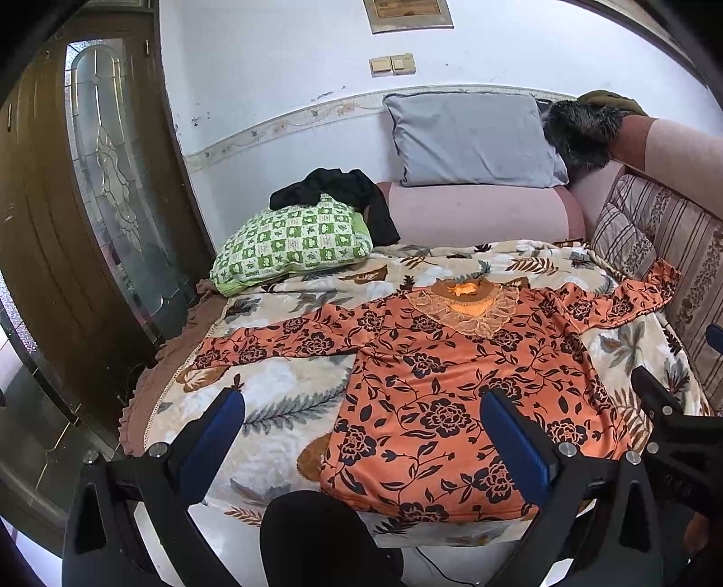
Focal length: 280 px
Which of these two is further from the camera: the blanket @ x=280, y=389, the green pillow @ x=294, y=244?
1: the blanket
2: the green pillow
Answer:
2
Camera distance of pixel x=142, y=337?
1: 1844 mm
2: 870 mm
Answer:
2
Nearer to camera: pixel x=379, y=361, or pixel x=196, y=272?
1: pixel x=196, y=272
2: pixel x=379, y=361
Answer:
2
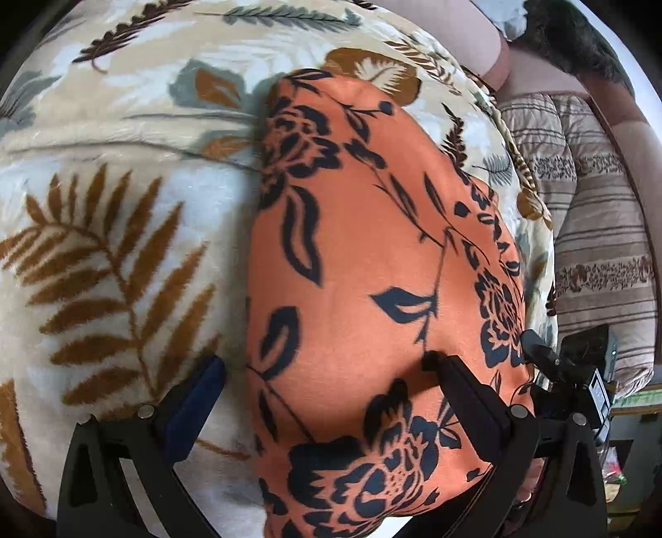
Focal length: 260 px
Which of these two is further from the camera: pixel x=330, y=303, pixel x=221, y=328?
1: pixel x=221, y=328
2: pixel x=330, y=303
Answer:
1
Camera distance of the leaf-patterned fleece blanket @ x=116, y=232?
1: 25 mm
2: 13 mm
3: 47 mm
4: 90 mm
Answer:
4
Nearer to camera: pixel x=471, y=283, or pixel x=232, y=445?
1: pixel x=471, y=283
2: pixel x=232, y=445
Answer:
2
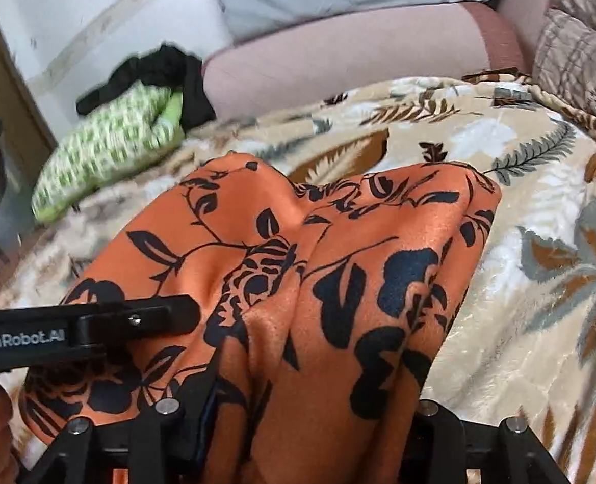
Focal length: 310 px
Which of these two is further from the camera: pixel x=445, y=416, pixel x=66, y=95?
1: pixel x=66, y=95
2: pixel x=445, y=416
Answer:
1
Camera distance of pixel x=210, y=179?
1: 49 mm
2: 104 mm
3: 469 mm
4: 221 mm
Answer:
4
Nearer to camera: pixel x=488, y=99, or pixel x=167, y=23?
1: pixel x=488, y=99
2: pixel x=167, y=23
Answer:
1
